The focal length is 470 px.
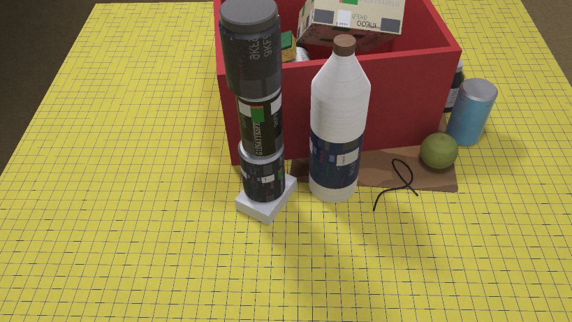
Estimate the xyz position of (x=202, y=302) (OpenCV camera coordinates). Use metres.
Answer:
(-0.129, 0.219, 0.720)

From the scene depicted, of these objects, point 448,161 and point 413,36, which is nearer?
point 448,161

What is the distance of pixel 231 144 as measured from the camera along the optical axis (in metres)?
0.857

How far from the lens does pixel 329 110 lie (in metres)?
0.677

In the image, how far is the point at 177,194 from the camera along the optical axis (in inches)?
33.89

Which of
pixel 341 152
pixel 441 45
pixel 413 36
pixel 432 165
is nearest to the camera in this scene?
pixel 341 152

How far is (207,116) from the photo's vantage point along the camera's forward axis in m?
0.999

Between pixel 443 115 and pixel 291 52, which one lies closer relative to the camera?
pixel 291 52

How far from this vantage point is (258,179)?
2.471 feet

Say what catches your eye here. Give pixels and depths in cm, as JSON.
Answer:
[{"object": "jar", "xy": [251, 45], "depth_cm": 56.3}, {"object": "bottle", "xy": [337, 123], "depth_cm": 69.1}, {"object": "can", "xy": [262, 175], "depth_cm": 74.6}]

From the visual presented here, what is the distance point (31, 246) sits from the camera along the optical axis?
0.793 meters

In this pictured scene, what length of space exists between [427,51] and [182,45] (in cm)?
65.1

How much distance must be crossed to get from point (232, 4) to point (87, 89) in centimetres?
63.4

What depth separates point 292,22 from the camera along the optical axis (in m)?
1.011

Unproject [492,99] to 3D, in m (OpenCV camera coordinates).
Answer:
(0.365, -0.109, 0.835)

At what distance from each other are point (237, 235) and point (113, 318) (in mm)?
232

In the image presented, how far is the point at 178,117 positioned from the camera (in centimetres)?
99.9

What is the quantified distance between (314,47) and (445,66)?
36.1 cm
